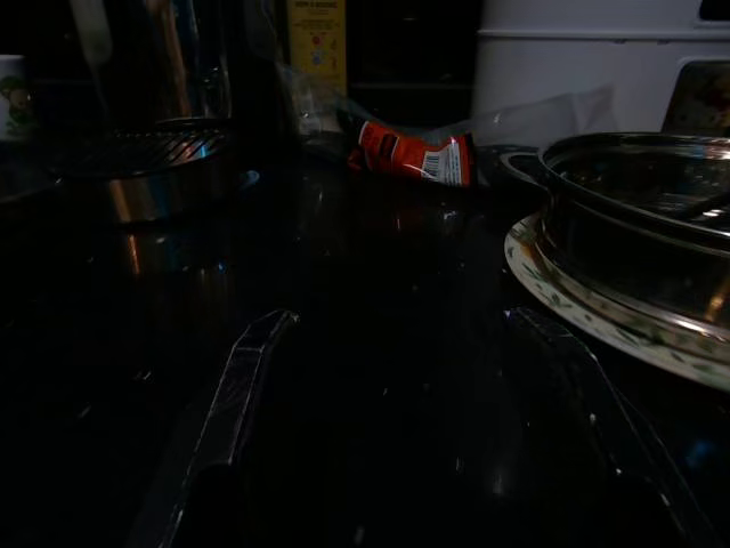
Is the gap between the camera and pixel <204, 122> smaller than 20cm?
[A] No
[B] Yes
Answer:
[A]
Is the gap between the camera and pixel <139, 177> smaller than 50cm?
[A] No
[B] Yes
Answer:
[B]
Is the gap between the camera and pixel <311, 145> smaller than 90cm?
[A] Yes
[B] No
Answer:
[A]
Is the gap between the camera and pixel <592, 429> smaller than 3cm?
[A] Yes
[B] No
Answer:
[B]
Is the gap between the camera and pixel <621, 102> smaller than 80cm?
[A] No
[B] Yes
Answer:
[B]
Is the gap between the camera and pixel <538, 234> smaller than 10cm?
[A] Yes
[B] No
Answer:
[B]
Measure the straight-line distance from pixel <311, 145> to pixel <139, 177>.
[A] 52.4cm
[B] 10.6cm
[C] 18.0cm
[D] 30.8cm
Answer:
[C]
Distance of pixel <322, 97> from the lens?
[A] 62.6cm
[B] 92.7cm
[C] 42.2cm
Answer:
[C]
